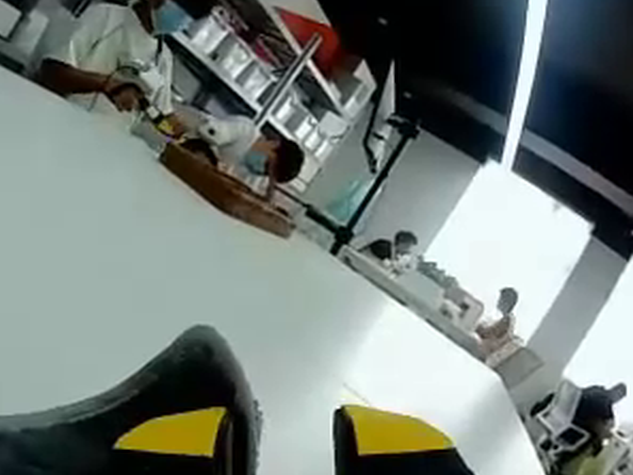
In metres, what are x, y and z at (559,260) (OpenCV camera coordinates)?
(3.114, 0.334, 5.173)

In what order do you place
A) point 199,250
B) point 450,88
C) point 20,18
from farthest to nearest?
point 450,88 → point 20,18 → point 199,250

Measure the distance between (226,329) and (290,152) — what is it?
6.066ft

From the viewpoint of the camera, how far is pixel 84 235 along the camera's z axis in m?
0.33

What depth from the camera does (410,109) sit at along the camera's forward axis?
5.47 metres

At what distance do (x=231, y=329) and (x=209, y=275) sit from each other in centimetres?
11.5

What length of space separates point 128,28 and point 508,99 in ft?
12.91

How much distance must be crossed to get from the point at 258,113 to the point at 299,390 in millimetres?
3177

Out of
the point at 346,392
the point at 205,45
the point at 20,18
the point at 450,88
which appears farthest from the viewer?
the point at 450,88

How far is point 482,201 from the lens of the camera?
18.151ft

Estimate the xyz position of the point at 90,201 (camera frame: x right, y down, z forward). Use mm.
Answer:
(-225, -34, 410)

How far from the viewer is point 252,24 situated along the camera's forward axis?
319.4 centimetres

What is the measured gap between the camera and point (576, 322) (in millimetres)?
5018

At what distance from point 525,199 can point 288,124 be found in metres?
3.40

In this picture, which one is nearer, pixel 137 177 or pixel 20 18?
pixel 137 177

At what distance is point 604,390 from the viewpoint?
12.387 ft

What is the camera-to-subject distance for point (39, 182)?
1.152 ft

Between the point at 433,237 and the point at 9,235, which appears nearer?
the point at 9,235

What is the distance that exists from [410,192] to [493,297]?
5.607 ft

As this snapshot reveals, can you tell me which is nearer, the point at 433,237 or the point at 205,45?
the point at 205,45

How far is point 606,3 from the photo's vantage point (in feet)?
7.20

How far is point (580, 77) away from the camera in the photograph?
311.3 cm

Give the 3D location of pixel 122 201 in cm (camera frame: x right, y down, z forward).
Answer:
(-22.5, -4.1, 49.1)
